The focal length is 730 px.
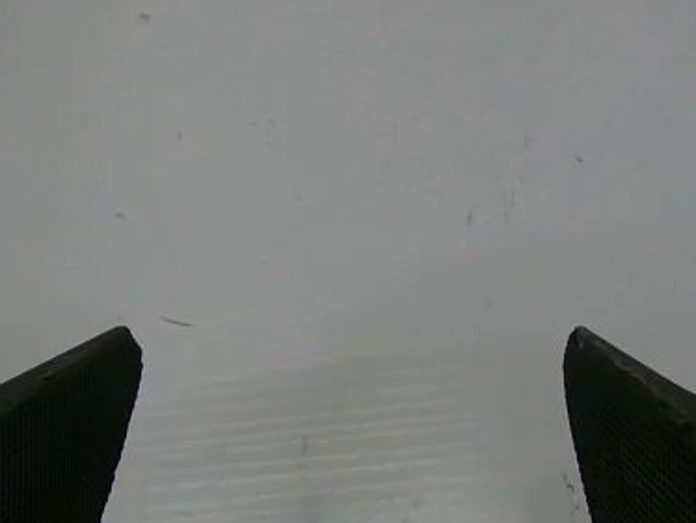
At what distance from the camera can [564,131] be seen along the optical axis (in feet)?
0.933

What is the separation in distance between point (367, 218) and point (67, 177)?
5.14 inches

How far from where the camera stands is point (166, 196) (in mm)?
297

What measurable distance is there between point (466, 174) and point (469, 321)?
63 millimetres

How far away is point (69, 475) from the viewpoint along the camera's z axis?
11.6 centimetres

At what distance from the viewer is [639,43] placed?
0.301 metres

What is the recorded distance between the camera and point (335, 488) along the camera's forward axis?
22.8 centimetres

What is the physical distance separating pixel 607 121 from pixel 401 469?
0.516ft

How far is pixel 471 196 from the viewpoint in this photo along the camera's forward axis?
0.903ft

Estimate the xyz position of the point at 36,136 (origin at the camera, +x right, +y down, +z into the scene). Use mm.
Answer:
(-137, -55, 325)

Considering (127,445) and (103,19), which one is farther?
(103,19)

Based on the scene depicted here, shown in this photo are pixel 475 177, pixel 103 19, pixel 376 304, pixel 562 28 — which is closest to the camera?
pixel 376 304

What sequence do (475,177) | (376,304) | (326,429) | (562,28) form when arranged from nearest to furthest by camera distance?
1. (326,429)
2. (376,304)
3. (475,177)
4. (562,28)

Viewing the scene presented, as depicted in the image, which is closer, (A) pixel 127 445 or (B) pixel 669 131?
(A) pixel 127 445

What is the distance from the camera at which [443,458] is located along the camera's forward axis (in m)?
0.228

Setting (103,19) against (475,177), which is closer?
(475,177)

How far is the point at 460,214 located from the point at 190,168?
113 mm

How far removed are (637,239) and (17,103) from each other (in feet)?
0.900

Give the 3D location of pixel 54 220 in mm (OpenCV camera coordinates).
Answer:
(-118, -17, 299)

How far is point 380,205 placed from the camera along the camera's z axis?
11.00 inches

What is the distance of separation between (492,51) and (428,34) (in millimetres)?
30

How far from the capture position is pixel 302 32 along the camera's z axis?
1.095 ft

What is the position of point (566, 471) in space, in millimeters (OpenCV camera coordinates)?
(67, 64, 220)
